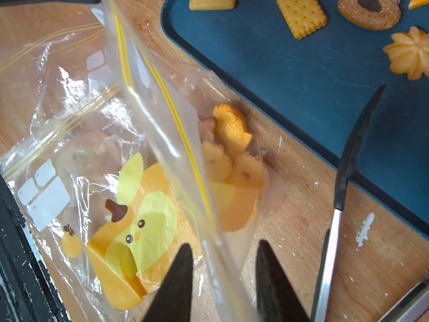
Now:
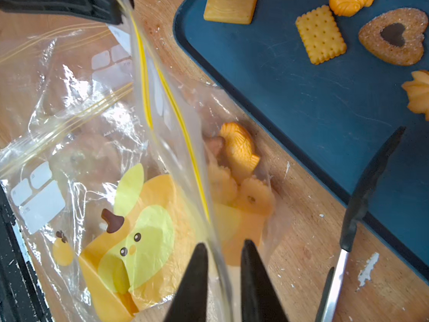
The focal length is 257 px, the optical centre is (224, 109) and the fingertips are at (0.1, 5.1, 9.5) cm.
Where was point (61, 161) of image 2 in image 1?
[64, 158]
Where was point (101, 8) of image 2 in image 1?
out of view
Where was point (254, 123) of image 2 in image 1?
[245, 102]
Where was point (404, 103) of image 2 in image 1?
[386, 65]
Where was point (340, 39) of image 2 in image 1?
[320, 11]
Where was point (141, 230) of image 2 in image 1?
[144, 217]
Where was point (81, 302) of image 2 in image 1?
[92, 292]
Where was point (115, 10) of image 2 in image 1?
out of view
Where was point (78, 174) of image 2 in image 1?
[80, 168]
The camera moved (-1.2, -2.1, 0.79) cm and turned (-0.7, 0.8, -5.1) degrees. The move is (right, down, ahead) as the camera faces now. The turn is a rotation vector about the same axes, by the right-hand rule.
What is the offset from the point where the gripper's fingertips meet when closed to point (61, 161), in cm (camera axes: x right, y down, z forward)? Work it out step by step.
Same point in image 1: (64, 158)
Lens distortion: small
Without the rotation = (64, 158) rotated by (0.7, -0.8, 5.1) degrees = (56, 141)
Disparity in y = 141 − 161 = -20 px
Pixels from centre = 141 − 109 = 32 px
Depth = (focal length × move down − pixels from centre × move ahead) / disparity = (257 × (-2.1) − 32 × 0.79) / (-20) = (-539.7 − 25.28) / (-20) = -564.98 / (-20) = 28.2 cm
Right of the camera ≈ -17.9 cm
Down from the camera ≈ 5.3 cm
From the fingertips = (right, down, depth) − fingertips = (-17.9, 5.3, 28.2) − (0.1, 5.1, 9.5) = (-18.0, 0.2, 18.7) cm
Between the fingers? no
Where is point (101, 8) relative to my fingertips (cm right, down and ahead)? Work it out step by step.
Same point in image 1: out of view, so can't triangulate
Depth by eye ≈ 11.9 cm
Right of the camera ≈ -5.7 cm
Down from the camera ≈ -4.4 cm
From the fingertips = (right, down, depth) − fingertips = (-5.7, -4.4, 11.9) − (0.1, 5.1, 9.5) = (-5.8, -9.5, 2.4) cm
Between the fingers? no
